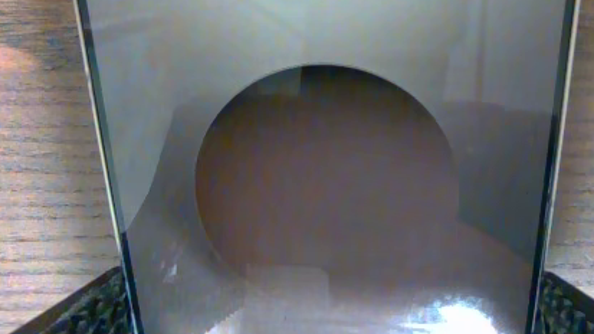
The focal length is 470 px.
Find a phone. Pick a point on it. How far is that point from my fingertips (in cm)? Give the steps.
Where the fingertips would meet: pixel (342, 297), depth ≈ 9.5 cm
Phone: pixel (325, 13), depth ≈ 7.7 cm
Ahead = object depth − fingertip depth = 7.7 − 9.5 = -1.8 cm
Right of the fingertips ≈ -0.3 cm
Down from the fingertips ≈ -5.3 cm
Total distance = √(ahead² + right² + down²) = √((-1.8)² + (-0.3)² + (-5.3)²) = 5.6 cm
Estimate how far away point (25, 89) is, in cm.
8.4
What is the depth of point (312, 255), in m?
0.091
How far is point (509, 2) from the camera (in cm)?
7.7
